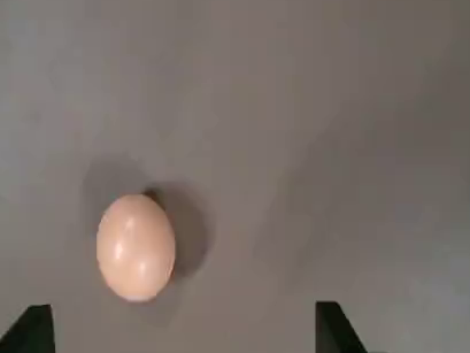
> Tell me whether the jaws would still fall short of the light-brown egg once pushed 31mm along their axis. Write 1 for yes and 0 for no.
1
> Tell me the sideways distance I'd have to cover to line up with the light-brown egg. Roughly is fine. Tell me briefly.
Should be 30mm to the left.
